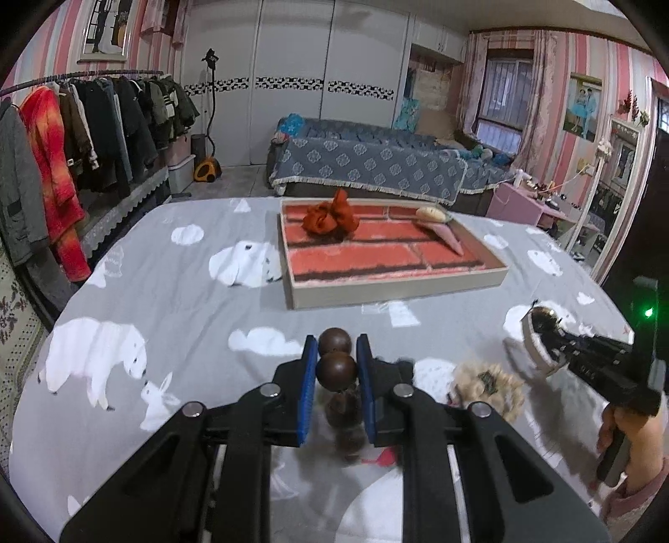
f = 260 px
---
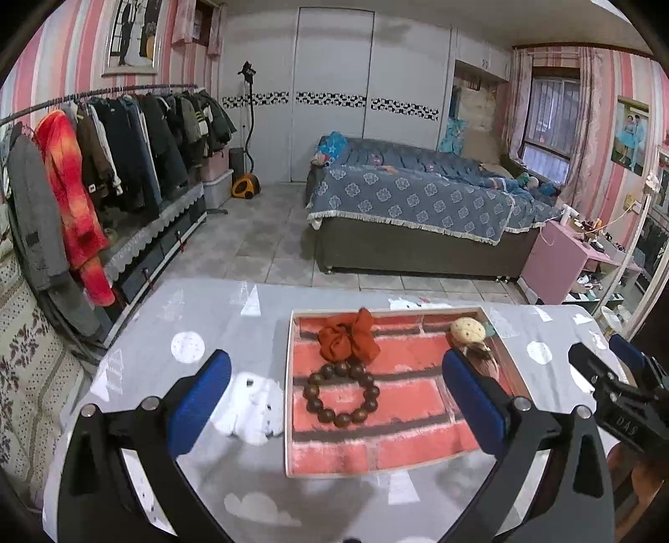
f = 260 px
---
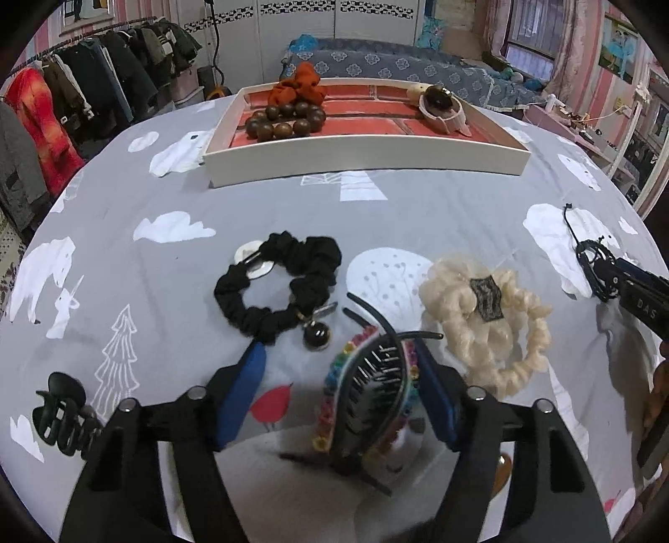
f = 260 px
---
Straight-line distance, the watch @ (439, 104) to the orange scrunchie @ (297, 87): 0.6 ft.
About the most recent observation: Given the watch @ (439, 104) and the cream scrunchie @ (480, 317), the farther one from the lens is the watch.
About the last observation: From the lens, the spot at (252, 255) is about 0.5 ft away.
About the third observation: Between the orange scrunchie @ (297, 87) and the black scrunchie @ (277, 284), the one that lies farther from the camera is the orange scrunchie.
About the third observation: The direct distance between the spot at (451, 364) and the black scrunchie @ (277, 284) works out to 0.3 ft.
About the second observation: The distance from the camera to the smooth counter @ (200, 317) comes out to 1.2 ft.
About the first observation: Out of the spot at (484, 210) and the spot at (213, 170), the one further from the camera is the spot at (213, 170).
